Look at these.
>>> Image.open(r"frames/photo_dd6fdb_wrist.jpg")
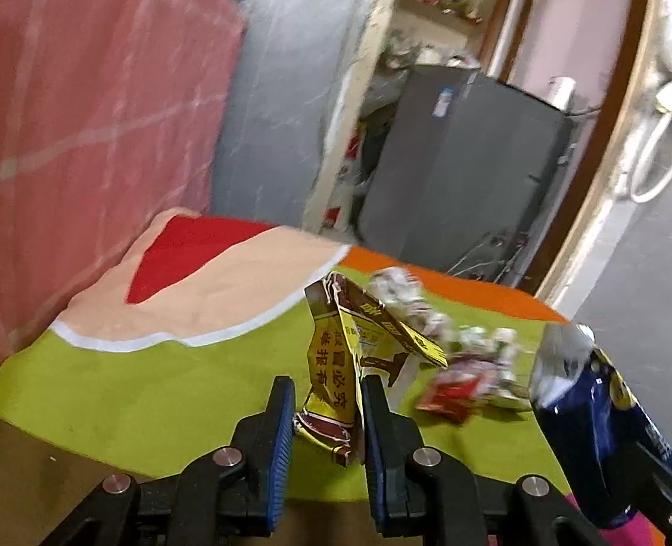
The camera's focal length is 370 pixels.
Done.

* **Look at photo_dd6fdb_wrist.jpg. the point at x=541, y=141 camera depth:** 106.9 cm
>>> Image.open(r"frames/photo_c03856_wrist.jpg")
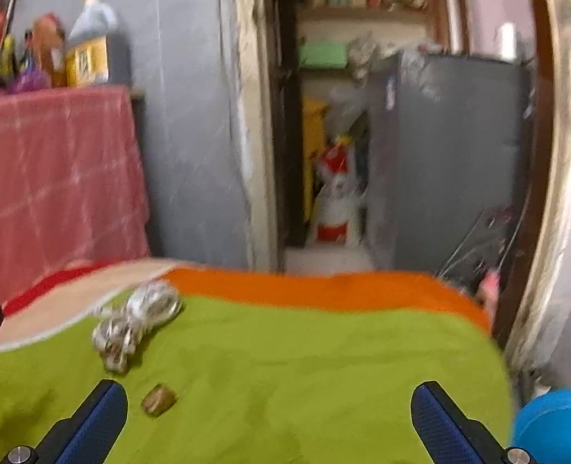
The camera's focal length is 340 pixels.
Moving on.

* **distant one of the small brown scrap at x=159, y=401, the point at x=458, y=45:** the point at x=458, y=45
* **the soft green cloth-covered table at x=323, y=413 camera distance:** 17.0 cm
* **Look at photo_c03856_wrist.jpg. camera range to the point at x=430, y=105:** 91.9 cm
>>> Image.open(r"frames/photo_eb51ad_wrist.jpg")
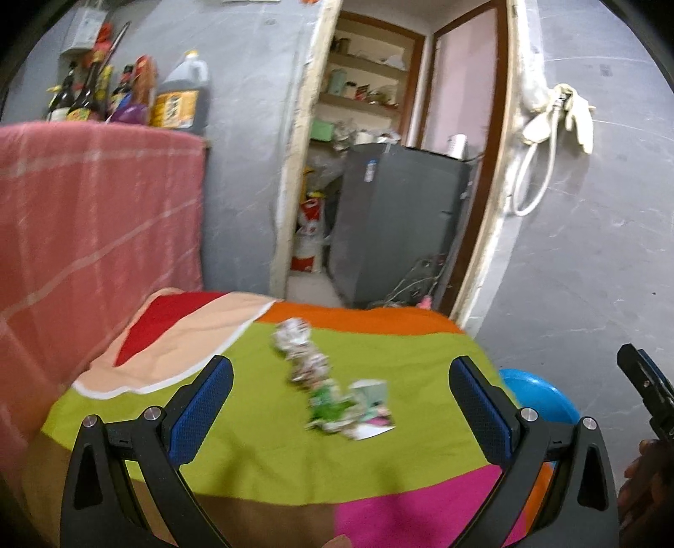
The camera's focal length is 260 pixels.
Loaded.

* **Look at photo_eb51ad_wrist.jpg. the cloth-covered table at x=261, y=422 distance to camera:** 19.2 cm
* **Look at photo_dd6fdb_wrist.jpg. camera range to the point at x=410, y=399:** 22.3 cm
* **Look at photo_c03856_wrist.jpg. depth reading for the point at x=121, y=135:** 56.4 cm
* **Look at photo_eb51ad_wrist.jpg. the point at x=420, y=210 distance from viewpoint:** 112.7 cm
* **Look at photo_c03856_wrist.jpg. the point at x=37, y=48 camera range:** 46.5 cm
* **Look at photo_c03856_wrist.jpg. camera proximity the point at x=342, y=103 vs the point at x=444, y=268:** the point at x=444, y=268
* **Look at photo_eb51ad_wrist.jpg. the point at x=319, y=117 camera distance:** 163.8 cm
